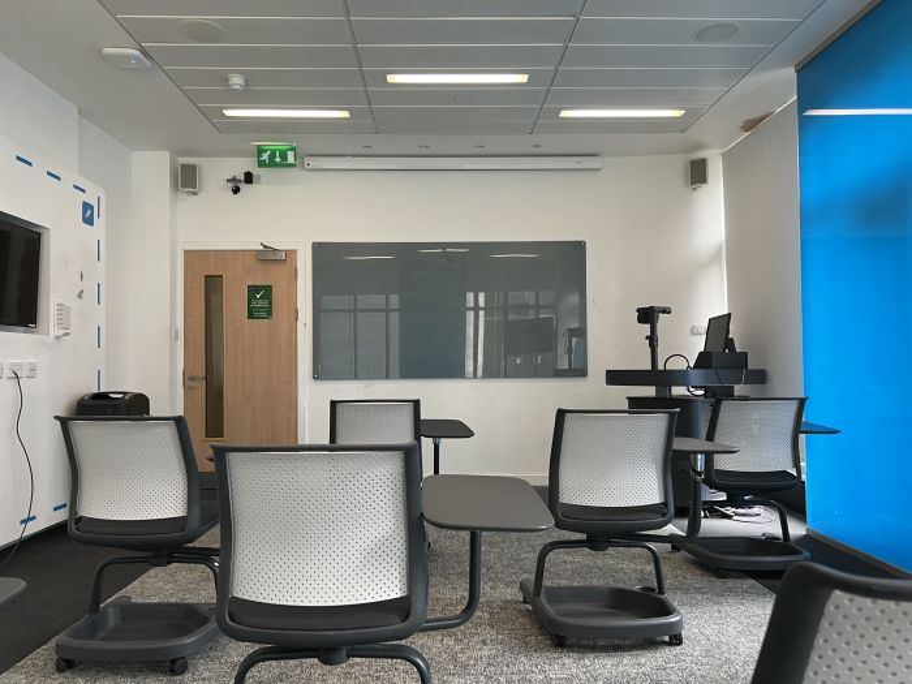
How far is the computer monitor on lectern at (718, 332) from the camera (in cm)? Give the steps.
Endpoints: (720, 314), (715, 352)
Physical size ~ 28.5 cm
Size in pixels = sqrt((720 - 715)**2 + (352 - 314)**2) = 38 px
Focal length ~ 600 px
Depth = focal length * physical size / size in pixels = 600 * 28.5 / 38 = 450.0 cm
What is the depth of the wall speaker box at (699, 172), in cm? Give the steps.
Endpoints: (698, 157), (698, 187)
Physical size ~ 28.4 cm
Size in pixels = 187 - 157 = 30 px
Depth = focal length * physical size / size in pixels = 600 * 28.4 / 30 = 568.0 cm
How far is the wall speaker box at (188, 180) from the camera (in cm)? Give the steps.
Endpoints: (189, 162), (189, 193)
Physical size ~ 29.1 cm
Size in pixels = 193 - 162 = 31 px
Depth = focal length * physical size / size in pixels = 600 * 29.1 / 31 = 563.2 cm
